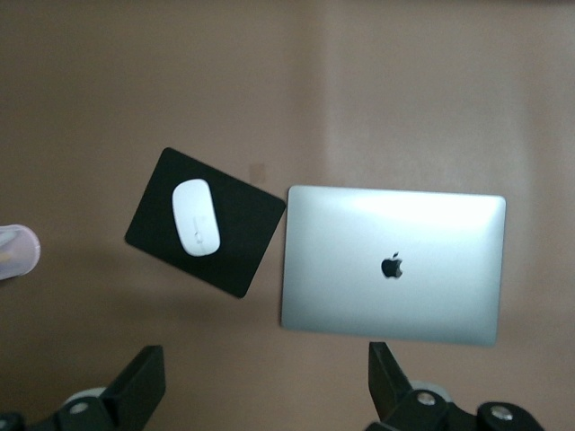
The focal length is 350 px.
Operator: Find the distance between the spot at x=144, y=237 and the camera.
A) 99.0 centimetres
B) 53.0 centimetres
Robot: B
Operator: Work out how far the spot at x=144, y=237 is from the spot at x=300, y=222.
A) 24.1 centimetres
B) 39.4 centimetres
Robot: A
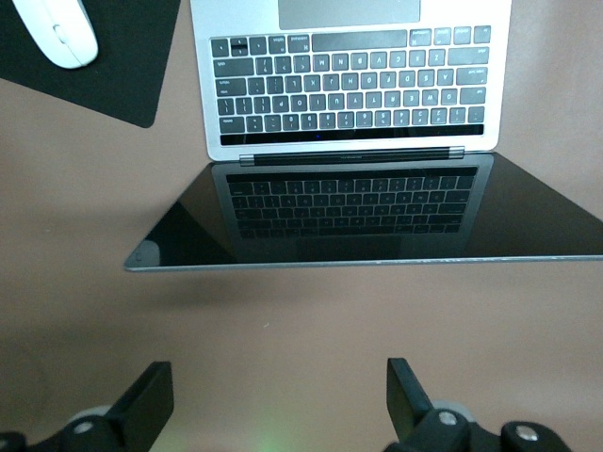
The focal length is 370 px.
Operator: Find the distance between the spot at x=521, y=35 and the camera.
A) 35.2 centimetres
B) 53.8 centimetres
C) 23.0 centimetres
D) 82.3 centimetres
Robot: A
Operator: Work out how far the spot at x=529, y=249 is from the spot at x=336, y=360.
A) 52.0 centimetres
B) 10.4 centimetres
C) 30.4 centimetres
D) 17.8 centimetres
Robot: C
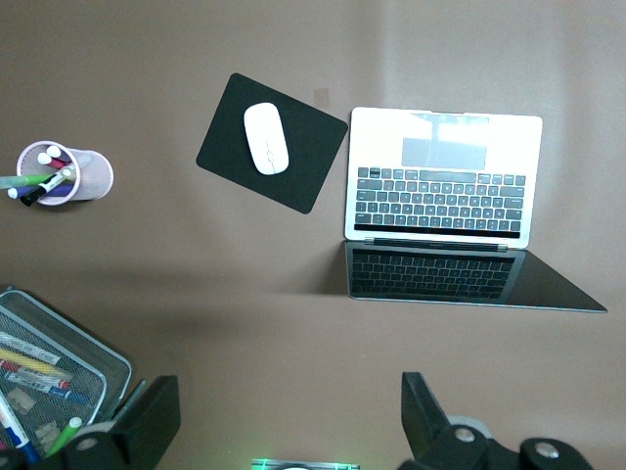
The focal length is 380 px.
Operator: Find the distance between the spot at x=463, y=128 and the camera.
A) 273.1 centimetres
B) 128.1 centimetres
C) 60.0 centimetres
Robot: C
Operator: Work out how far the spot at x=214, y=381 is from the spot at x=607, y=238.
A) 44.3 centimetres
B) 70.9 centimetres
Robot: B
